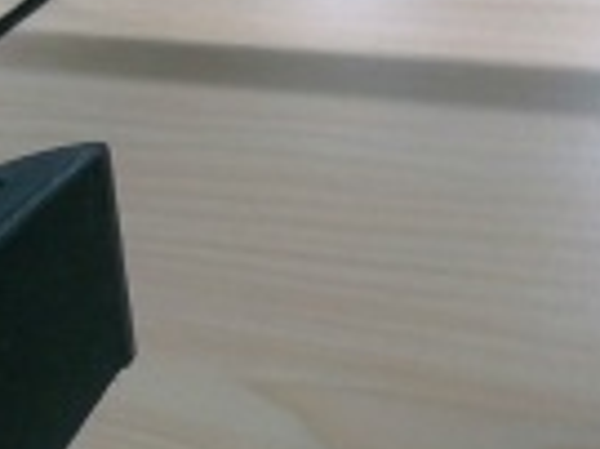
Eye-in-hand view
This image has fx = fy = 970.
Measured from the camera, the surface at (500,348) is 29.9 cm away.
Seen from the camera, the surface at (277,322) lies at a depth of 33.4 cm.
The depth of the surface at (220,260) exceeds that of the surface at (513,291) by 5.0 cm.
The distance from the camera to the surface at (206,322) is 34.3 cm.
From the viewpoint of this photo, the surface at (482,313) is 31.2 cm away.
